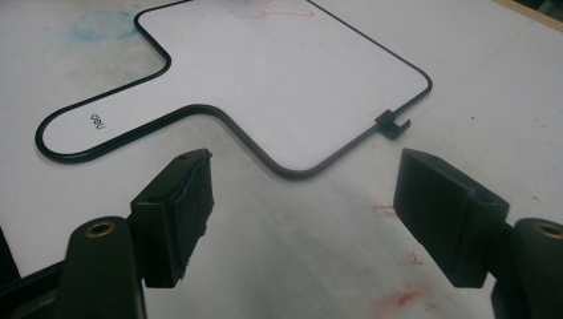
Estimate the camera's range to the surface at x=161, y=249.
6.8 cm

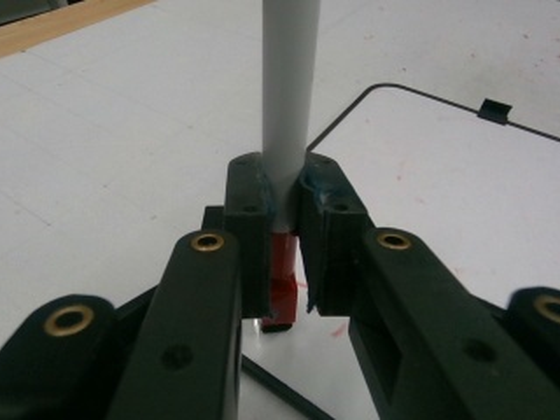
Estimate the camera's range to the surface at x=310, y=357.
12.3 cm

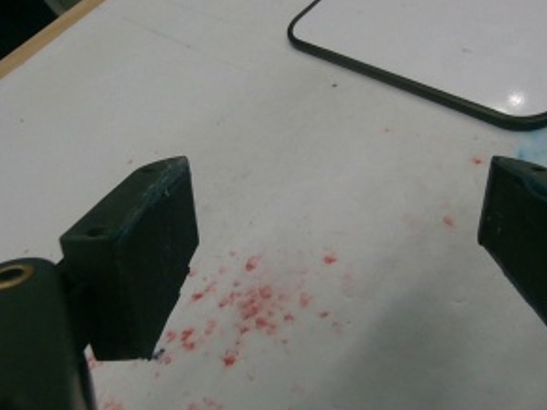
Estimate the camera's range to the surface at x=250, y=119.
21.4 cm

